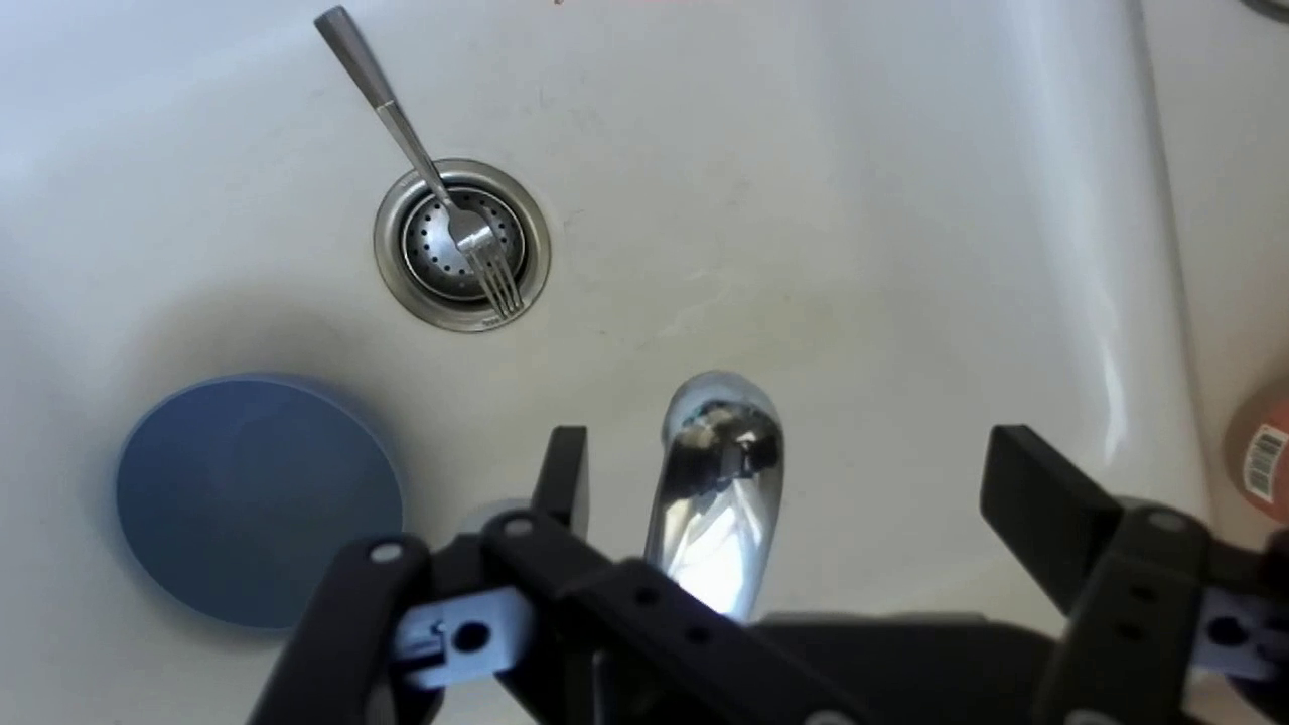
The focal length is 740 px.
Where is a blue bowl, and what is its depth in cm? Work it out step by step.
Position in the image: (257, 502)
Endpoints: (154, 579), (344, 408)
Size in pixels = √((344 − 154)² + (579 − 408)²) = 256 px
True size ≈ 16.2 cm
Distance = focal length × true size / size in pixels = 740 × 16.2 / 256 = 46.8 cm
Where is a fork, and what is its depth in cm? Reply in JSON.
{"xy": [402, 131], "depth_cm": 45.9}
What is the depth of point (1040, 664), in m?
0.088
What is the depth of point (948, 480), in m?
0.530
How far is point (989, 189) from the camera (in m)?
0.431
